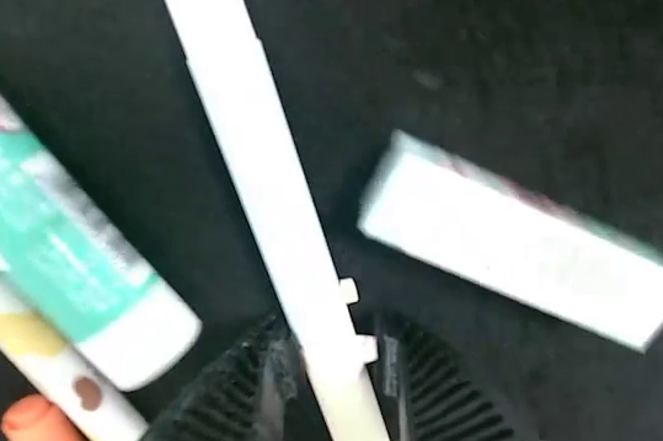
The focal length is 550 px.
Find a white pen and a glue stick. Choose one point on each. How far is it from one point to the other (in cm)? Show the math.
White pen: at (252, 152), depth ≈ 9.8 cm
Glue stick: at (74, 277), depth ≈ 9.9 cm
Difference in the image plane ≈ 3.8 cm
Depth difference = 9.9 − 9.8 = 0.1 cm
Distance = √(difference in the image plane² + depth difference²) = √(3.8² + 0.1²) = 3.8 cm
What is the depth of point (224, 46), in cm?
9.2
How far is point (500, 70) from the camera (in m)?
0.105
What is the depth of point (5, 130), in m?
0.095
